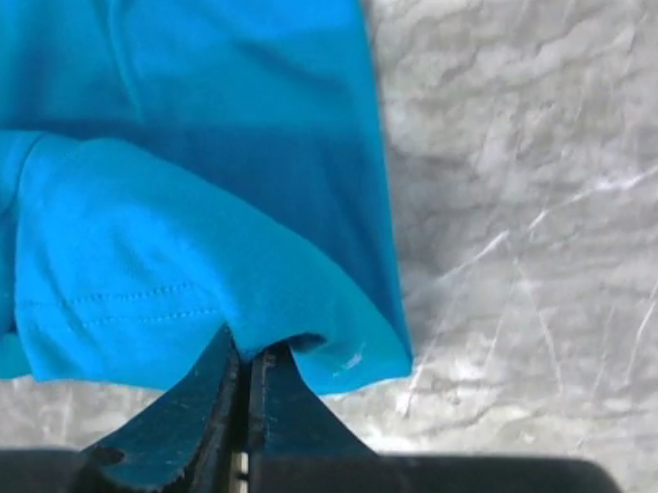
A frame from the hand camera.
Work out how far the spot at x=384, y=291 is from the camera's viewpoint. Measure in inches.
around 9.7 in
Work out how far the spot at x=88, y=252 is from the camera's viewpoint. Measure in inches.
around 6.3 in
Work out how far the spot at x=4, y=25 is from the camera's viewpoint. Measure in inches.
around 9.4 in
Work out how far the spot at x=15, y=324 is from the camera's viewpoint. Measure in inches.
around 7.5 in
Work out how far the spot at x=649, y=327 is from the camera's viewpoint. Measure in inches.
around 9.6 in
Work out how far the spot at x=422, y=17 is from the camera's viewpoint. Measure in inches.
around 8.8 in
